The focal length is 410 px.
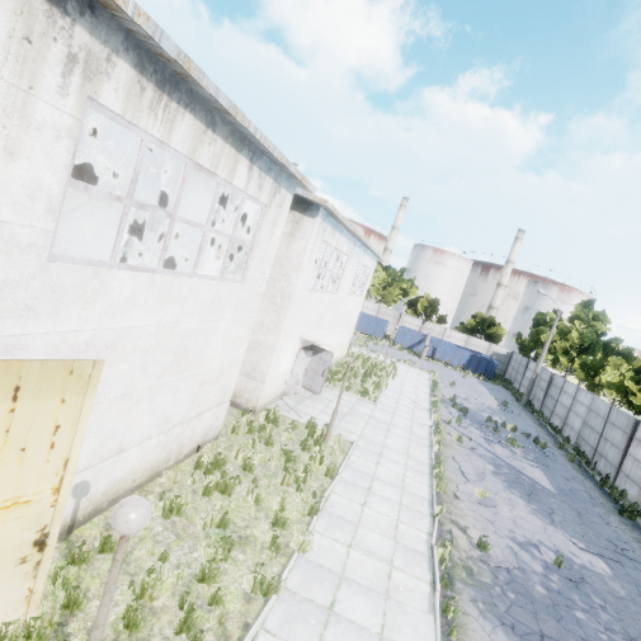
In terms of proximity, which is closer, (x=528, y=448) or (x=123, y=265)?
(x=123, y=265)

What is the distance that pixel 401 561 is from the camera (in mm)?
9449

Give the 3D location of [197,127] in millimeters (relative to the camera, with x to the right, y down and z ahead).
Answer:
(-2066, -3276, 7055)

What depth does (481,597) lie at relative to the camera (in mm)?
9029

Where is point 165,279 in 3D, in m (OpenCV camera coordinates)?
(-2.82, -0.75, 7.66)

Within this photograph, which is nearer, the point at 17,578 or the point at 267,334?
the point at 17,578

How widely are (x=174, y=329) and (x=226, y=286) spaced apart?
188cm

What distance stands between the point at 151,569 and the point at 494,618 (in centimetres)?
709

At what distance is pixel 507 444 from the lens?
21278 mm

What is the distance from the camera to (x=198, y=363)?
32.5ft

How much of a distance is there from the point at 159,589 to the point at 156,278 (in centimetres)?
528

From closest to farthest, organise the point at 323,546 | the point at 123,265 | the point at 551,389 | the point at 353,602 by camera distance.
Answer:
1. the point at 123,265
2. the point at 353,602
3. the point at 323,546
4. the point at 551,389

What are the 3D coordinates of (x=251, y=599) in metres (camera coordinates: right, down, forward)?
(-1.19, 4.95, 7.27)

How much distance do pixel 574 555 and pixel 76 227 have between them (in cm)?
1872

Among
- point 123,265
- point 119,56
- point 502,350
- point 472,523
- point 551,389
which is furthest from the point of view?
point 502,350

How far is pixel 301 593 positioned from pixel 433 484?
738 centimetres

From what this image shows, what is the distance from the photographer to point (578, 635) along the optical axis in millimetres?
8698

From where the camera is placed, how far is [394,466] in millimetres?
14530

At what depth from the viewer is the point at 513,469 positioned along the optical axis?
1814cm

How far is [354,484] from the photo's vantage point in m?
12.4

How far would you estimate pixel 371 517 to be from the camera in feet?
35.8

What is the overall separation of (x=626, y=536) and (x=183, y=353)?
1727cm

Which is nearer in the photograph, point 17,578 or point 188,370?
point 17,578
